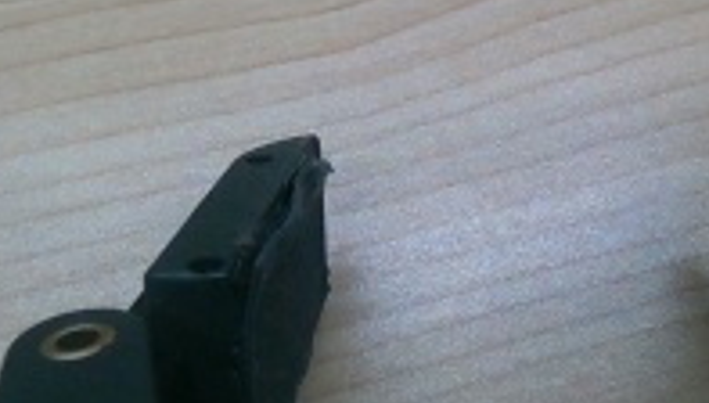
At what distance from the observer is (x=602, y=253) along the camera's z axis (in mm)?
107

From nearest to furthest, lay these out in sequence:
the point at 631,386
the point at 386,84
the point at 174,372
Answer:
the point at 174,372 < the point at 631,386 < the point at 386,84

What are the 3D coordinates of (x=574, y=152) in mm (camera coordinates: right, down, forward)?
(33, -7, 115)

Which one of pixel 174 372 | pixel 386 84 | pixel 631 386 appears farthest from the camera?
pixel 386 84

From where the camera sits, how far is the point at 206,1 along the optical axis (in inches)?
5.33

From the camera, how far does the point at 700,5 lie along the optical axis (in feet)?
0.412

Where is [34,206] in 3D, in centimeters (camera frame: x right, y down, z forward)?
(-4.6, 0.1, 12.0)

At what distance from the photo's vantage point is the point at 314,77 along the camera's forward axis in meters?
0.126

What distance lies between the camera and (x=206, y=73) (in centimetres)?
12.8

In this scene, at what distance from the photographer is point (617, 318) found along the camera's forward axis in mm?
103

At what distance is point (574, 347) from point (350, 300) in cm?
3.1

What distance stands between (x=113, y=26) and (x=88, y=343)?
0.080 meters

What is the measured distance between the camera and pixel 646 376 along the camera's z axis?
99mm

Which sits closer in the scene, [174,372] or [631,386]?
[174,372]

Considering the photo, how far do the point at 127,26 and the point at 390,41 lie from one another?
0.145 feet

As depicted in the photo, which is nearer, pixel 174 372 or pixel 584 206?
pixel 174 372

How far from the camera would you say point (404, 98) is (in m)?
0.122

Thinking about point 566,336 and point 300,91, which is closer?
point 566,336

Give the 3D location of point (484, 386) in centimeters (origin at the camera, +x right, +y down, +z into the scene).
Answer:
(1.7, 2.4, 10.1)

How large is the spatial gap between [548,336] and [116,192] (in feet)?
0.215

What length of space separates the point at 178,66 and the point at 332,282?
46 mm

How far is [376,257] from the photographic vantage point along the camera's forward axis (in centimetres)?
11.1
